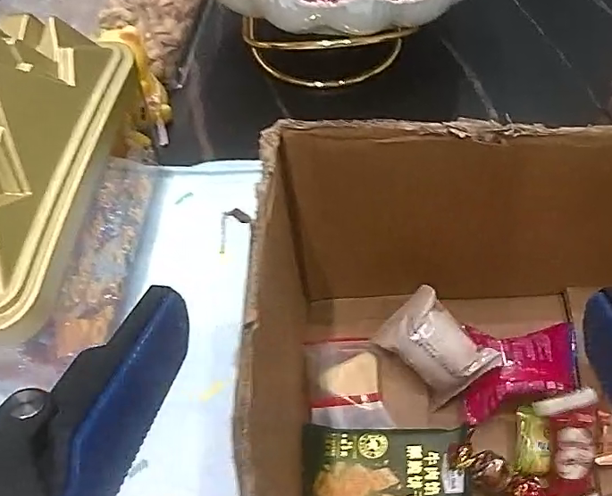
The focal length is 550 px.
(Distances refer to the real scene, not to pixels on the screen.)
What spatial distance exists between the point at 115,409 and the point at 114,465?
0.010 m

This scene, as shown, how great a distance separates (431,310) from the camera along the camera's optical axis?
0.884ft

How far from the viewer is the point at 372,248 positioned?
0.279 meters

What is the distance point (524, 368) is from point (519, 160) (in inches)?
4.60

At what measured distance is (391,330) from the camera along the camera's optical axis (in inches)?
10.97

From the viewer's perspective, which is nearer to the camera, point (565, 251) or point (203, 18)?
point (565, 251)

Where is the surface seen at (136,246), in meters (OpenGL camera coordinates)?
(-0.116, -0.002, -0.364)

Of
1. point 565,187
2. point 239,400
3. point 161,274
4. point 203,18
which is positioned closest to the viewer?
point 239,400

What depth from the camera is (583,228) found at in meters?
0.256

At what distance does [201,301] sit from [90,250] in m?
0.080

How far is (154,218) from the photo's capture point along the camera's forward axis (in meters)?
0.383

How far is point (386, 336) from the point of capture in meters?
0.282

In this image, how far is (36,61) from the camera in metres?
0.270

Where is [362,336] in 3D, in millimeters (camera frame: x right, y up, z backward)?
(31, -52, -313)

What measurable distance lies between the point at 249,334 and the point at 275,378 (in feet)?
0.131

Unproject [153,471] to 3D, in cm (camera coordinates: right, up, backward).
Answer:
(-8.9, -13.0, -28.8)

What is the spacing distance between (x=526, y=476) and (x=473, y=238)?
0.426 feet

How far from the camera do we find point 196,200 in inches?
15.32

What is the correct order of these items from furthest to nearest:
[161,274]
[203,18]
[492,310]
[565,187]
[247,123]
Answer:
[203,18]
[247,123]
[161,274]
[492,310]
[565,187]

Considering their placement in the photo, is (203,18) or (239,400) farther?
(203,18)

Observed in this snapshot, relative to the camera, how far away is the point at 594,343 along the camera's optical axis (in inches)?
4.19

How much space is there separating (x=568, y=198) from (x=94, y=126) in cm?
25.7

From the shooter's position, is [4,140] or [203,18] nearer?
[4,140]
